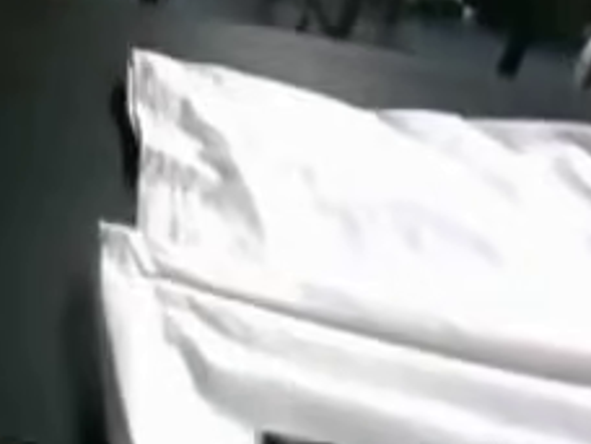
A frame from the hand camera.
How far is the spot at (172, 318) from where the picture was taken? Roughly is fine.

around 28 cm

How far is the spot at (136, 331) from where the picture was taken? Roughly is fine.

around 26 cm

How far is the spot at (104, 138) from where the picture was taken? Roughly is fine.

around 38 cm

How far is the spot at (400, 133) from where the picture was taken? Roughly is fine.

around 46 cm

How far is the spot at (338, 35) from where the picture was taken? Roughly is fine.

around 239 cm

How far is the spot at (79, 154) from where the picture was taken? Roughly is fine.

around 36 cm

